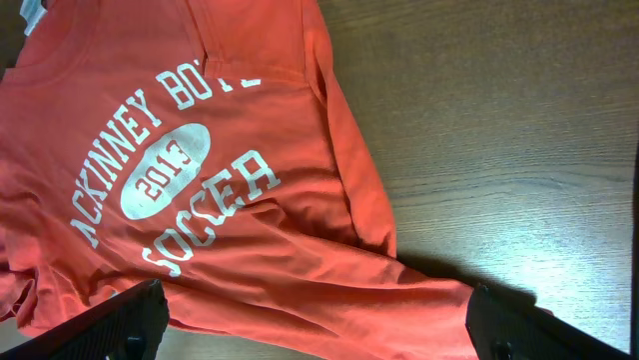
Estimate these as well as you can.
how much deeper in the frame is the spot at pixel <267, 99> than the spot at pixel <143, 330>
(Unit: millimetres) No need to be exact. Answer: 239 mm
Compute the depth of the spot at pixel <187, 180> in camera coordinates. (Unit: millimetres) No need to be exact. Answer: 351 mm
What is the distance between the camera and the spot at pixel <113, 18>? (Unit: millimetres) No need to be exact. Answer: 326 mm
Estimate how far from the lens the spot at pixel <184, 167> is. (Unit: millimetres) No need to be exact. Answer: 348 mm
